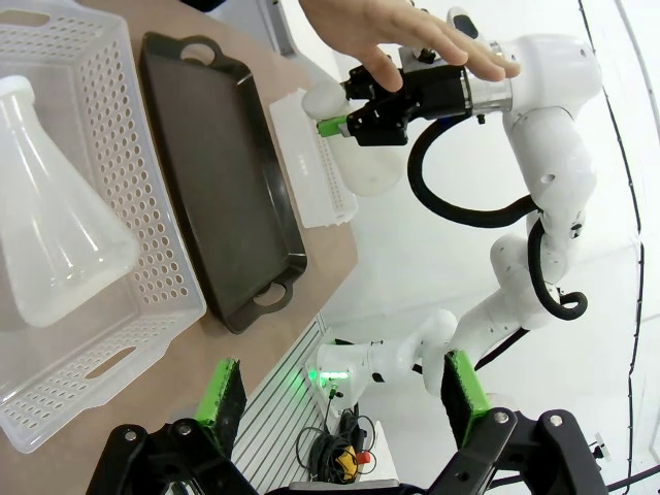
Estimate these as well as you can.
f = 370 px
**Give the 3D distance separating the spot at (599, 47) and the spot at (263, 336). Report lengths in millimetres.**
1795 mm

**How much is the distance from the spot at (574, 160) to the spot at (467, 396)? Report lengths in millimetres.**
361 mm

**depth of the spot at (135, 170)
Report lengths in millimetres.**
291 mm

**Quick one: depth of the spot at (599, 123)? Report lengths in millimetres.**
1274 mm

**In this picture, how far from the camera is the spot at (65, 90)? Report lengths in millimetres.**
270 mm

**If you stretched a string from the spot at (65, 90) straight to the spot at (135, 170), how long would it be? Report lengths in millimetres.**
121 mm

